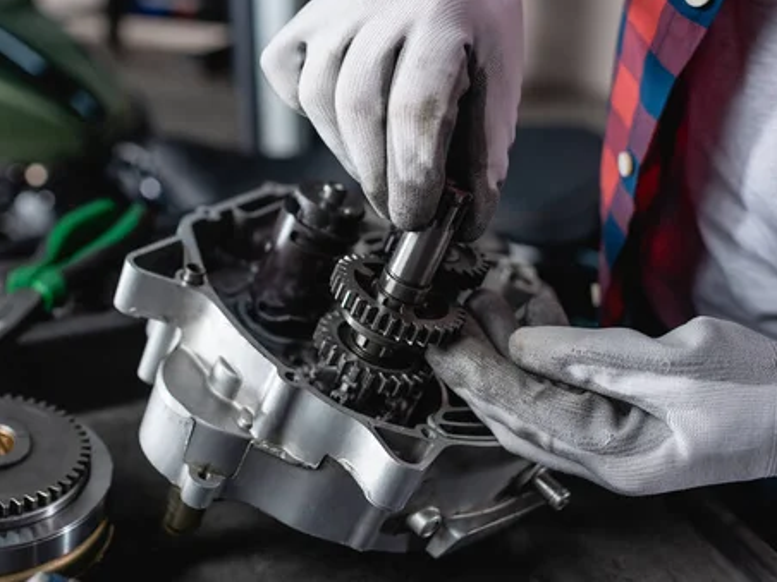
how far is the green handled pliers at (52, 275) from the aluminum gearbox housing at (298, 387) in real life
0.33 m
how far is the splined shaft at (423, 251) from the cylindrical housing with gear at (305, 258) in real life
0.11 m
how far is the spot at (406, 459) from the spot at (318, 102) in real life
0.25 m
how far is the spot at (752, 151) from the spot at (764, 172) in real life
0.02 m
